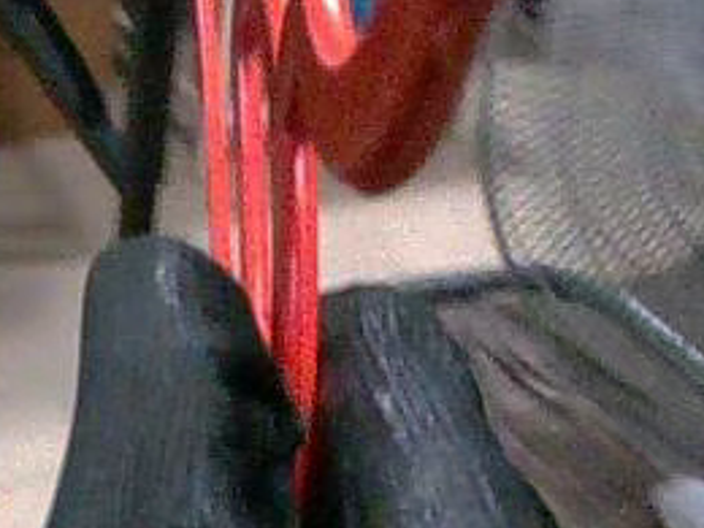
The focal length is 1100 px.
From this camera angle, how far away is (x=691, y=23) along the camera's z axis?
581mm

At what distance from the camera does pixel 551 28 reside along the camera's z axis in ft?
2.134

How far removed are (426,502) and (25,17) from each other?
802mm

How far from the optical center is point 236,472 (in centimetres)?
6.4

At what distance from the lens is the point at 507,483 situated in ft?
0.231

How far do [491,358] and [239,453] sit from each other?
71.9 cm

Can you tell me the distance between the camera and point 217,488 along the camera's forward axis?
63 millimetres

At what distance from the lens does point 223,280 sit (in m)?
0.081

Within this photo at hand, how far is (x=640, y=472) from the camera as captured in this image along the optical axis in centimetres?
72.1

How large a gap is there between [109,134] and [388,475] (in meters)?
0.800

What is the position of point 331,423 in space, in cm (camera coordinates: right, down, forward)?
(-0.2, 1.1, 7.5)

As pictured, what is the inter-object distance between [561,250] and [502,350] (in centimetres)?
11.7

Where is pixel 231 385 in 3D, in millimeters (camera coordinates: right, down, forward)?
(-8, 8, 70)

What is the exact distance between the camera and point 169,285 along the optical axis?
0.077 metres

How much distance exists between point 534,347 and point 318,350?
2.385 feet

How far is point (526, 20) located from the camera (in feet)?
2.184

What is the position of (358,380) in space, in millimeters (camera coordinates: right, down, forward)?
(0, 8, 76)

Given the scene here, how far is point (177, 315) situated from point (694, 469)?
70.0 centimetres
